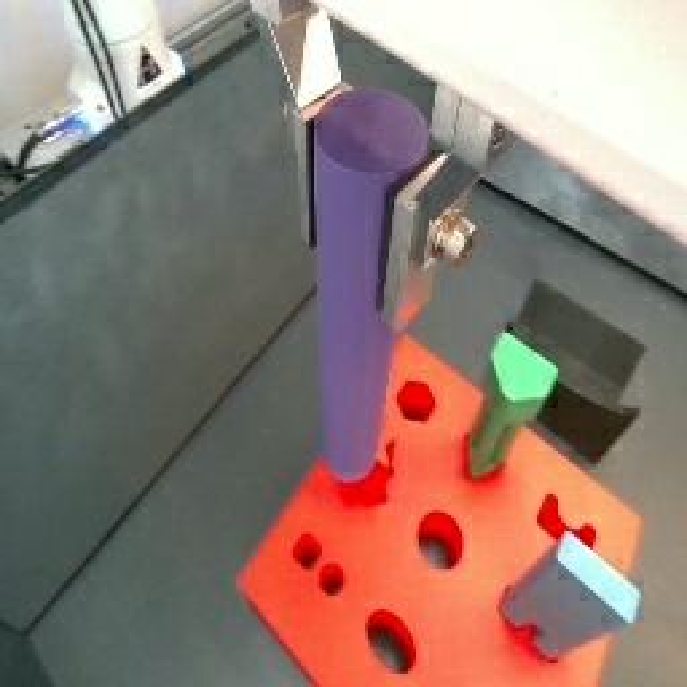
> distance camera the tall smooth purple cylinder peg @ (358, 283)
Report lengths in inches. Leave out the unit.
5.9
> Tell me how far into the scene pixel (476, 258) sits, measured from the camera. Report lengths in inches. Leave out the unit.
21.1
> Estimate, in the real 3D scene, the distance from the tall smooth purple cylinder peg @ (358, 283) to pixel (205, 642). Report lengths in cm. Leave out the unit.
30.1
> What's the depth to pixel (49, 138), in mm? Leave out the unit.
584
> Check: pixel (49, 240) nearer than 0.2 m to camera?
no
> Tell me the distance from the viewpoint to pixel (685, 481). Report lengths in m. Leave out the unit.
0.396
